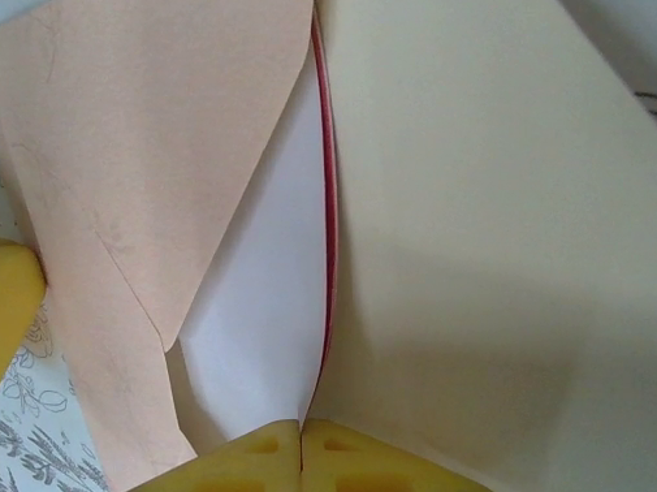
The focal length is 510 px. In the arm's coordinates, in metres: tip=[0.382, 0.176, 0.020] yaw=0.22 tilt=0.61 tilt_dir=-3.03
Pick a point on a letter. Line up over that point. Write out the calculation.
Letter: pixel (264, 292)
Going straight down, the gripper lands at: (322, 421)
Error right in the picture ≈ -0.012 m
Error up in the picture ≈ 0.026 m
Picture right, in the arm's axes = (cos(yaw), sin(yaw)) = (cos(0.22), sin(0.22)) = (0.976, 0.218)
Picture up, in the arm's axes = (-sin(yaw), cos(yaw)) = (-0.218, 0.976)
Move = error right × picture right + error up × picture up = -0.012 × (0.976, 0.218) + 0.026 × (-0.218, 0.976) = (-0.017, 0.023) m
New position = tip + move = (0.382, 0.176) + (-0.017, 0.023) = (0.365, 0.199) m
Distance to move = √((-0.017)² + 0.023²) = 0.029 m
Lined up before moving (within 0.02 m)? 0.029 ≥ 0.02, so no
